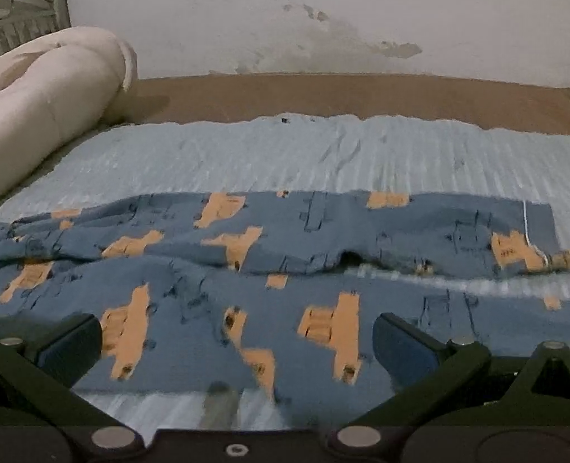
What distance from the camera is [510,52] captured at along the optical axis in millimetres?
1179

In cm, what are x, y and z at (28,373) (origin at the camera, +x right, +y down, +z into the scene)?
(-5.1, 2.9, 6.9)

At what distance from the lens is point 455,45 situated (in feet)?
4.05

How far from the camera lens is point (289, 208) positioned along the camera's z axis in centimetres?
44.1

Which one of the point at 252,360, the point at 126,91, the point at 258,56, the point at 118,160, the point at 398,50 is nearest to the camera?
the point at 252,360

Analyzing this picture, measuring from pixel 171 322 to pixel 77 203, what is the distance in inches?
12.67

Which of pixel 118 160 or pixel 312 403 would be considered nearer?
pixel 312 403

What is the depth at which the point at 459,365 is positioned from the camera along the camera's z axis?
82 mm

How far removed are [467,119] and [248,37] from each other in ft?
3.02

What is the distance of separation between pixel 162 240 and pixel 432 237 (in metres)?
0.24

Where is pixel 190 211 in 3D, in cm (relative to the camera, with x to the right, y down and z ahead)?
(-10.3, -2.1, 45.2)

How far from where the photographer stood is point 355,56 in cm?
137.0

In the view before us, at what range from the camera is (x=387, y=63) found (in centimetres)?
134.8

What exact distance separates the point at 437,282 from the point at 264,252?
14.0 cm

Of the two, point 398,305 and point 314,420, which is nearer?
point 314,420

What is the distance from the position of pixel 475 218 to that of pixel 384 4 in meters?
1.16

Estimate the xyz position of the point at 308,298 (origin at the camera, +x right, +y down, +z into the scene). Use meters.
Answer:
(0.017, 0.048, 0.296)

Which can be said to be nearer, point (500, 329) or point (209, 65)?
point (500, 329)

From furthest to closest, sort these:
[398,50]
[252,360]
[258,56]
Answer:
[258,56] > [398,50] > [252,360]

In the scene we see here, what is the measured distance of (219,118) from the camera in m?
0.98

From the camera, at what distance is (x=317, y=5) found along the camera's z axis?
131.2cm

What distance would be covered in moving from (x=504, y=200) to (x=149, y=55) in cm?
160.5

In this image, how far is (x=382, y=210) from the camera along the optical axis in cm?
40.4
